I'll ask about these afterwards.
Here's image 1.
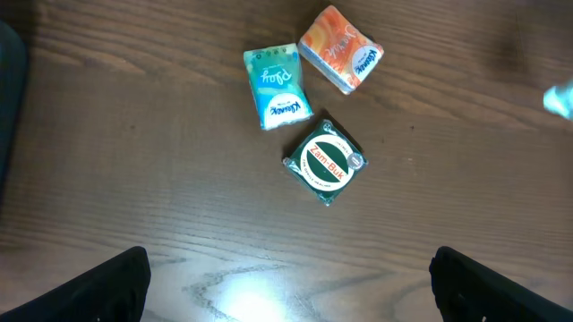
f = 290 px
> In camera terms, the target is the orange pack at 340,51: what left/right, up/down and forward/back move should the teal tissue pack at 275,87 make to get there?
6.4 cm right, 3.8 cm up, 1.1 cm forward
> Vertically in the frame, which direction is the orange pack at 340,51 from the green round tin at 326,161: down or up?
Up
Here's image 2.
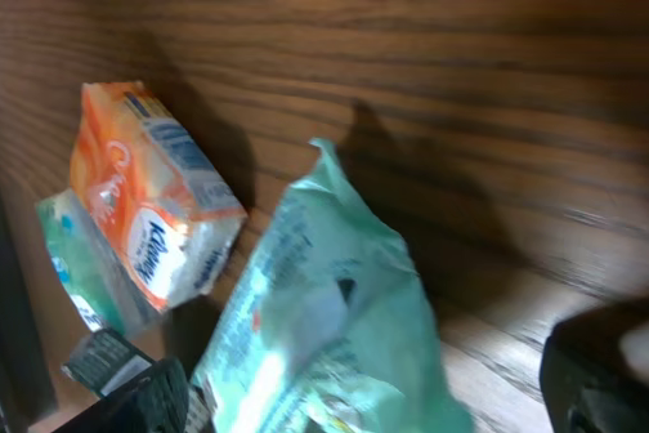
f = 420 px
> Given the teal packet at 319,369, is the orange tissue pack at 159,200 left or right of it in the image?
Left
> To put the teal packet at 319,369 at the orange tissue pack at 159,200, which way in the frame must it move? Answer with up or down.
Up
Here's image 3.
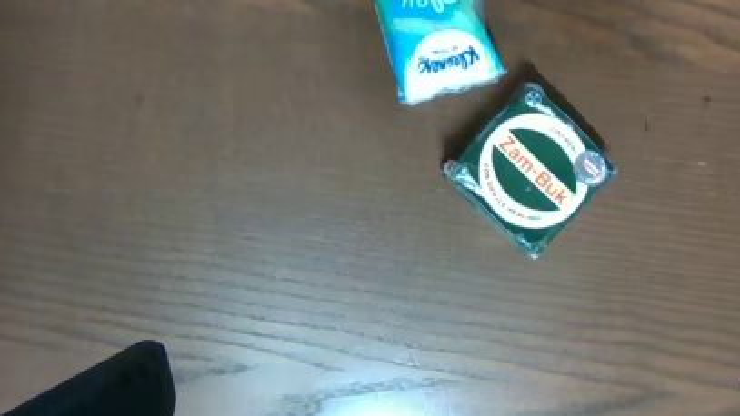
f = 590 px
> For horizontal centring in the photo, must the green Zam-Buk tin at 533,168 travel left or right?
Left
